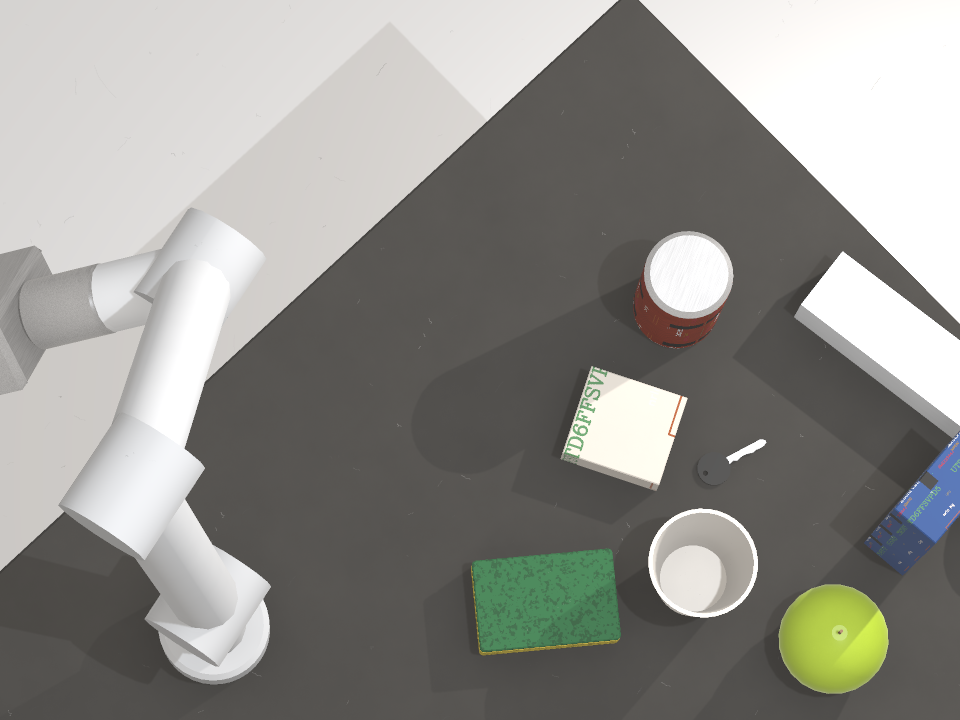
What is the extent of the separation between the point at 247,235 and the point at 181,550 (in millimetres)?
1354

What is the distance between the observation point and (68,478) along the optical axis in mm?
3796

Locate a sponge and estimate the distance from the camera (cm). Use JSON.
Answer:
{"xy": [545, 601], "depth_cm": 293.1}

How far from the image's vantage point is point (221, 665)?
290.5cm

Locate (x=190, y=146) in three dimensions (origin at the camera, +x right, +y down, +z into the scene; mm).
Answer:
(-286, -211, 3863)

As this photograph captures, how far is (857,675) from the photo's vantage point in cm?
289.3

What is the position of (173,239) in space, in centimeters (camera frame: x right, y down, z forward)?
(-20.6, -8.1, 262.5)

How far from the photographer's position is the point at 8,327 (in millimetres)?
2651

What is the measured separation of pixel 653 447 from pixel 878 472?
6.98 inches

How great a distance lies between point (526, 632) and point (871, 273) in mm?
378

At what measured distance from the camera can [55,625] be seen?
294.1cm

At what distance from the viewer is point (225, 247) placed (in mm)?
2612

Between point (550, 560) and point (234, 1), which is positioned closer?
point (550, 560)

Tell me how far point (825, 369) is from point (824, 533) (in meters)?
0.127

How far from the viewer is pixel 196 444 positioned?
2971 mm

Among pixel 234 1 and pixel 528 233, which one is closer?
pixel 528 233

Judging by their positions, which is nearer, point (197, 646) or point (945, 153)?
point (197, 646)

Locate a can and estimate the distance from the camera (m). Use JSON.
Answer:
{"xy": [682, 289], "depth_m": 2.882}

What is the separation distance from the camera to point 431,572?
2.959 meters
